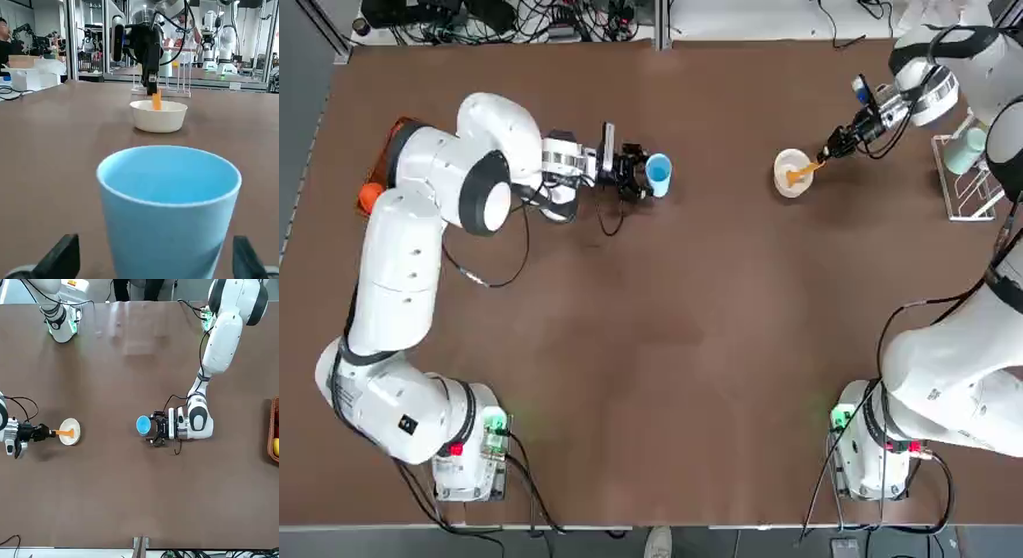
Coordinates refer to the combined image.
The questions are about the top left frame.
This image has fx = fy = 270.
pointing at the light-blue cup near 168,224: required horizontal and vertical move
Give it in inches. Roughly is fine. 0 right / 1 up
